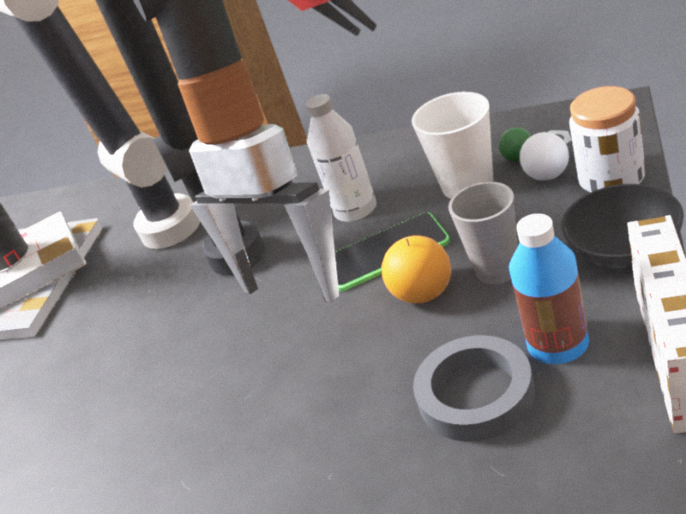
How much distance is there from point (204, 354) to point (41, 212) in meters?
0.532

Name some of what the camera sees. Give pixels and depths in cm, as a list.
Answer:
- cup [487, 234]: 86.9 cm
- phone [374, 248]: 101.8 cm

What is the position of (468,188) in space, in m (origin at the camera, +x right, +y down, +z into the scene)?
(0.132, -0.072, 0.906)

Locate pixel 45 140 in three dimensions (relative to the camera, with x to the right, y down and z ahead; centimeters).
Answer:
(-122.7, -48.3, 356.2)

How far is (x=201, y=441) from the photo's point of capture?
866 mm

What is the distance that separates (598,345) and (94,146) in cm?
288.1

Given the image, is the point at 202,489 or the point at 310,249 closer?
the point at 310,249

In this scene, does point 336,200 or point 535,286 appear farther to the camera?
point 336,200

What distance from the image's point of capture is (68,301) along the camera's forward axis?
1.138 meters

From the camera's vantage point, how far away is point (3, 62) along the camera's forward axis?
4524 mm

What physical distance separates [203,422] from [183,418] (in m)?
0.027

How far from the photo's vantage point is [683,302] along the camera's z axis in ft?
2.300

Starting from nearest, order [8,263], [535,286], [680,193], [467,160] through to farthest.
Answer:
[535,286] → [467,160] → [8,263] → [680,193]

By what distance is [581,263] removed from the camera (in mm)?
906

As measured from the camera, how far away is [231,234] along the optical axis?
2.035ft

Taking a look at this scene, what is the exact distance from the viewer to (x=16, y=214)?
4.523 feet

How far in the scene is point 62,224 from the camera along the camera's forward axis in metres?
1.206

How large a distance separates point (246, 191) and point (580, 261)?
1.552 feet
